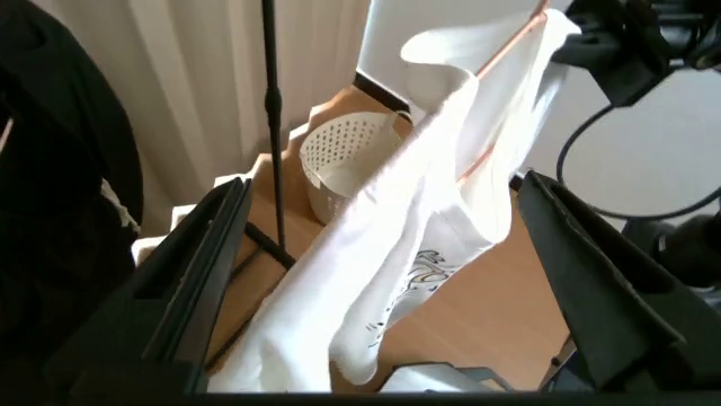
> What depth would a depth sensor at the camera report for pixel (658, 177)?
1.24 m.
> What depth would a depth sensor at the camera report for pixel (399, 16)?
1.48 m.
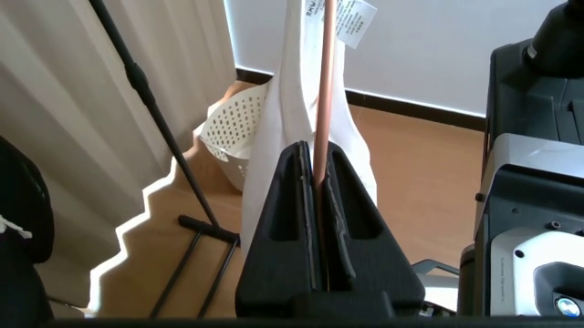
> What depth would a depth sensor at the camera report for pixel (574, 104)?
0.38 m.
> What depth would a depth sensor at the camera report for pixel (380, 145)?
1.46 m.
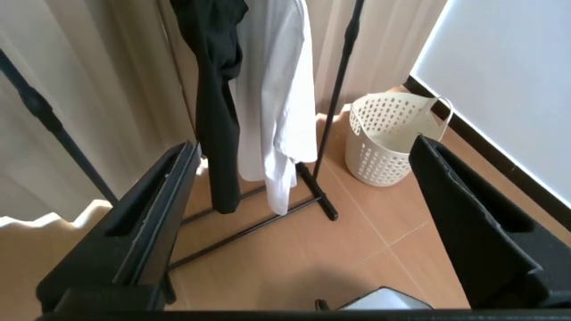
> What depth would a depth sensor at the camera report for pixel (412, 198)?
1.38 m.
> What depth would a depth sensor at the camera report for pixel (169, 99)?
1.09 m.
